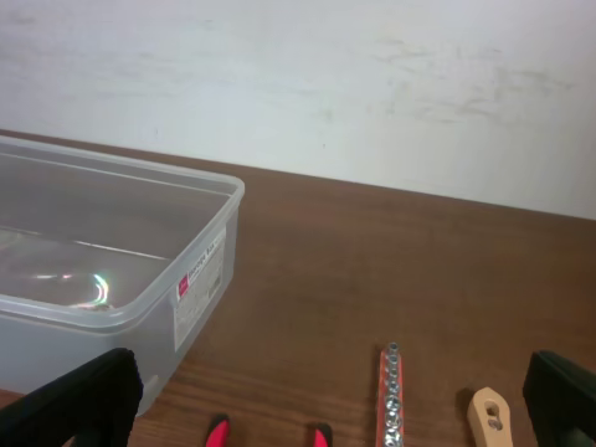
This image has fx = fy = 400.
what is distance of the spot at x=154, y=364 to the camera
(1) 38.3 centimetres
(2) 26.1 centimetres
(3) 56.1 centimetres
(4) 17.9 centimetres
(2) 26.1 centimetres
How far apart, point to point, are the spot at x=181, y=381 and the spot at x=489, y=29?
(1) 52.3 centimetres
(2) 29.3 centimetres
(1) 52.3 centimetres
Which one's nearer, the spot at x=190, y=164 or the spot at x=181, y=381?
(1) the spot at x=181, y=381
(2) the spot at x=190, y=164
(1) the spot at x=181, y=381
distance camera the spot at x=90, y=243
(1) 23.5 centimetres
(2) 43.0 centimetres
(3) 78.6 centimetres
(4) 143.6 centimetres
(2) 43.0 centimetres
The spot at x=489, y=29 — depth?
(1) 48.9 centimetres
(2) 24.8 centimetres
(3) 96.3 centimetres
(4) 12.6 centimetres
(1) 48.9 centimetres
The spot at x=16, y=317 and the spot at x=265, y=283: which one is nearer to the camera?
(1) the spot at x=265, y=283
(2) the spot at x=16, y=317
(2) the spot at x=16, y=317
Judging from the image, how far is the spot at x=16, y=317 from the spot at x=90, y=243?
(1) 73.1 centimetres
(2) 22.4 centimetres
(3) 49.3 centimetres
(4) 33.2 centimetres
(2) 22.4 centimetres
